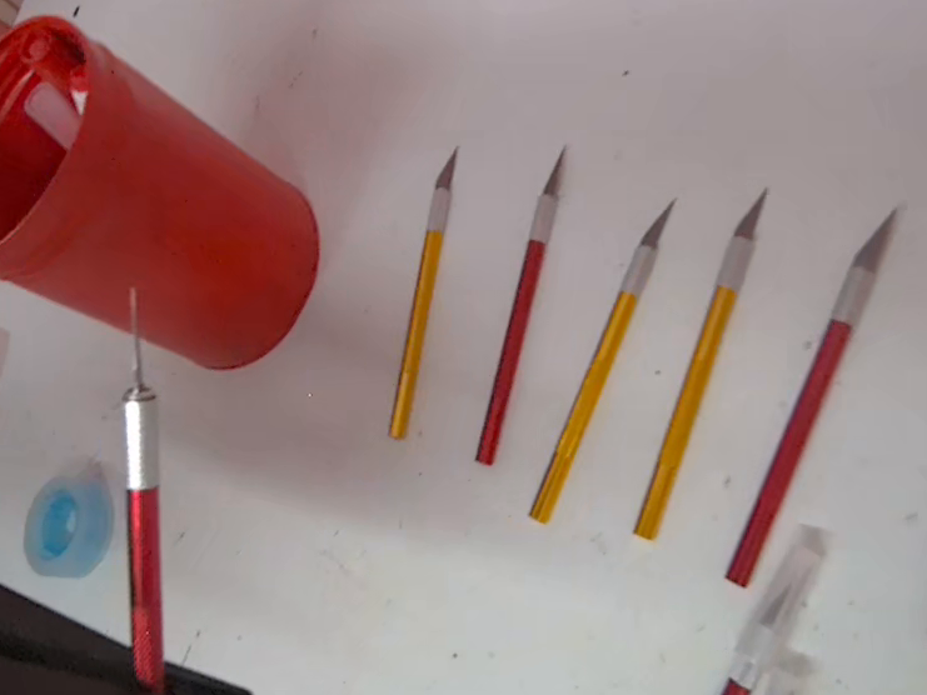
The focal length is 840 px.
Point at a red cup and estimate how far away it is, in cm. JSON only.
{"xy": [96, 203], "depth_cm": 33.1}
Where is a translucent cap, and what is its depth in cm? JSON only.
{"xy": [790, 588], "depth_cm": 28.3}
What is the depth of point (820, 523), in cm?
29.2
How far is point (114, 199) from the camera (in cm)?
33.6
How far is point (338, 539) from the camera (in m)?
0.389
